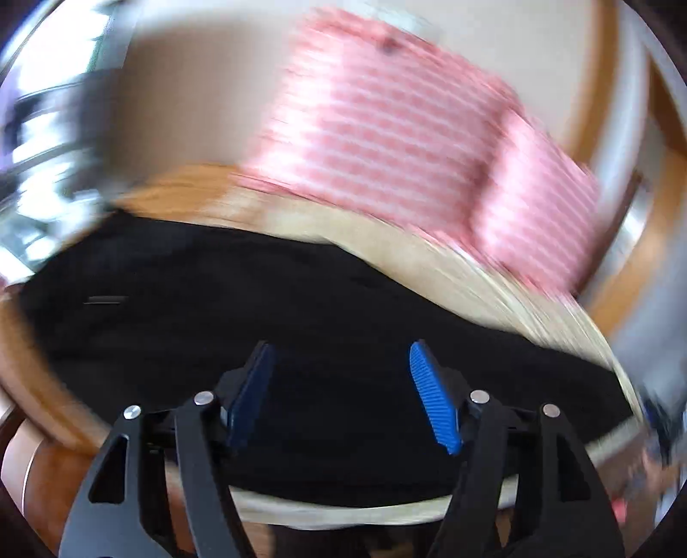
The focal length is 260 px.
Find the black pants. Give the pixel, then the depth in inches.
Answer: 266,318, 8.5 inches
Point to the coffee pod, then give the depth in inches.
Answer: no coffee pod in this image
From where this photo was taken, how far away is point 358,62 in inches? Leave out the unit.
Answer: 15.6
